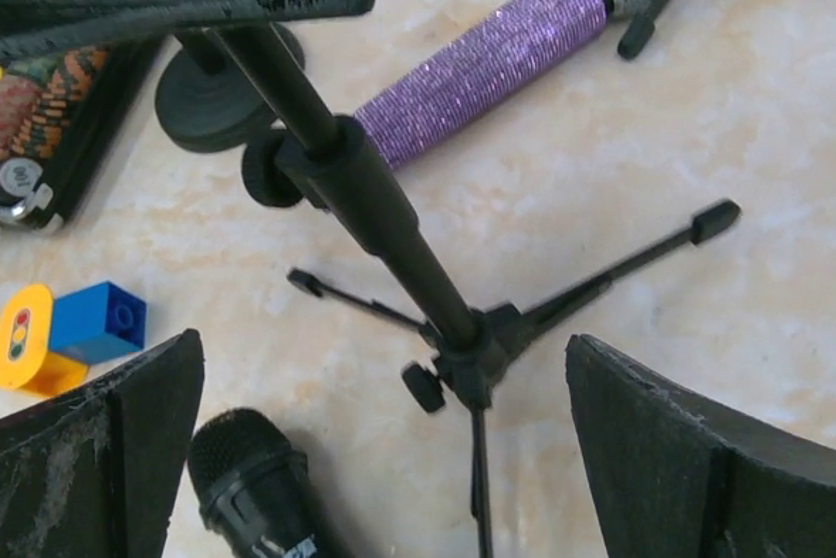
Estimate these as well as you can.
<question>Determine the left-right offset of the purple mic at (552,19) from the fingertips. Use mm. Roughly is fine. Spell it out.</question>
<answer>Right eighty-three millimetres</answer>
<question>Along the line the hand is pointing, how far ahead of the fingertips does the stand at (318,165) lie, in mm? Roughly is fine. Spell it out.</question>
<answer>Twenty-five millimetres</answer>
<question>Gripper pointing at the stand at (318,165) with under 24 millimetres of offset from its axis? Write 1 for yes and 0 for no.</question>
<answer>0</answer>
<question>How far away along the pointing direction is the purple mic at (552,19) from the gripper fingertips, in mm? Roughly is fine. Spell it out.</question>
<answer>Two hundred twenty millimetres</answer>
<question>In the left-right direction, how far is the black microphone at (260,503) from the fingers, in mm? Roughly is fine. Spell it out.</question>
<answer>Left fifty-one millimetres</answer>
